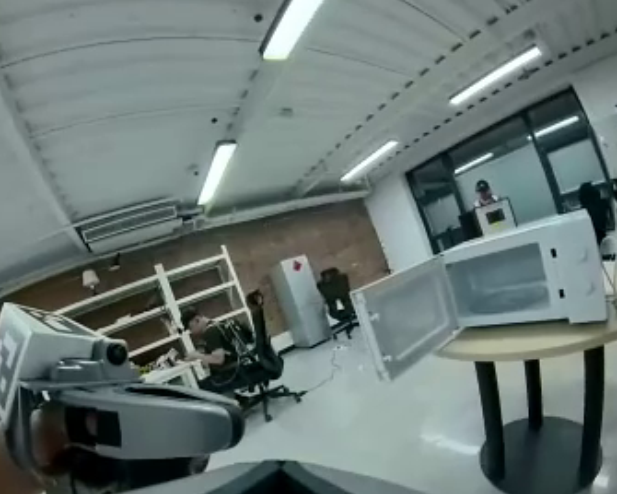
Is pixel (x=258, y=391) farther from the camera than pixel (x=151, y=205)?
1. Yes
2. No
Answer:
2
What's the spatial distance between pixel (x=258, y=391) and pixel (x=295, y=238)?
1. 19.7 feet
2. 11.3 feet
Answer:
2
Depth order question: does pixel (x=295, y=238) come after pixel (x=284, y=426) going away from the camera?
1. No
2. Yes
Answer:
2
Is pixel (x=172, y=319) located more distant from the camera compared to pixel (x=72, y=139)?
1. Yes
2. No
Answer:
1
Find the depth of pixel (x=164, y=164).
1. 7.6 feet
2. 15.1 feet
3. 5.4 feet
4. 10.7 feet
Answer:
4
